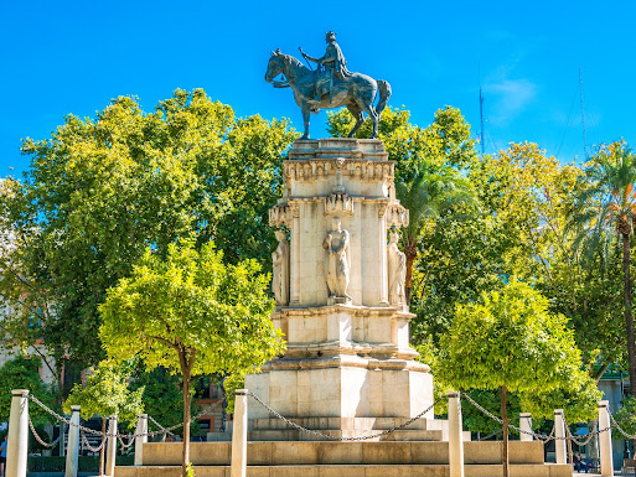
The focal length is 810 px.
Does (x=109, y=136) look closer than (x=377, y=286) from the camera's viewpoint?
No

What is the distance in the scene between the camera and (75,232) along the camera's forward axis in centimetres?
3360

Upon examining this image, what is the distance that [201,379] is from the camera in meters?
40.5

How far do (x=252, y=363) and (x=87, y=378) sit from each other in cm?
1853

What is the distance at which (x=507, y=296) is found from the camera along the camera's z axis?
14829 mm

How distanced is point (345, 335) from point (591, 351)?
18.8 meters

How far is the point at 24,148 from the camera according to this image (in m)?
38.1

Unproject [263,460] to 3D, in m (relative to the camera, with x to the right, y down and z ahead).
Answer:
(-1.10, 4.48, 16.31)

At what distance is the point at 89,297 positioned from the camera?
108 feet

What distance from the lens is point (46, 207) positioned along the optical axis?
37.2 meters

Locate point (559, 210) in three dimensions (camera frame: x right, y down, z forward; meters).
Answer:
(11.24, -1.33, 37.20)

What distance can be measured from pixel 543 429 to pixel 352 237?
3521 cm

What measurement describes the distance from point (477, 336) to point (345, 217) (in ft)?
18.5

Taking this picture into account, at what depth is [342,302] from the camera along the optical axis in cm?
1826

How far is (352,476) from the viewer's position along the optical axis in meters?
15.5

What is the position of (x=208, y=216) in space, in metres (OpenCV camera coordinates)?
(-4.52, -0.93, 33.55)

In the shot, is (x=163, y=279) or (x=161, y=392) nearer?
(x=163, y=279)

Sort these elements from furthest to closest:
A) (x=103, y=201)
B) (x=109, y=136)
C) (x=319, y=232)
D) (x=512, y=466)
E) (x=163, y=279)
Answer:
(x=109, y=136)
(x=103, y=201)
(x=319, y=232)
(x=512, y=466)
(x=163, y=279)

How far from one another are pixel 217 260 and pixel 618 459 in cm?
4409

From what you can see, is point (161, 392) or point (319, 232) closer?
point (319, 232)

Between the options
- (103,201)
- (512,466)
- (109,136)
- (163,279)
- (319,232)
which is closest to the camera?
(163,279)

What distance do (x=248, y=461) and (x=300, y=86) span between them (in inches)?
360

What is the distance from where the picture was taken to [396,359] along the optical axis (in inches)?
722
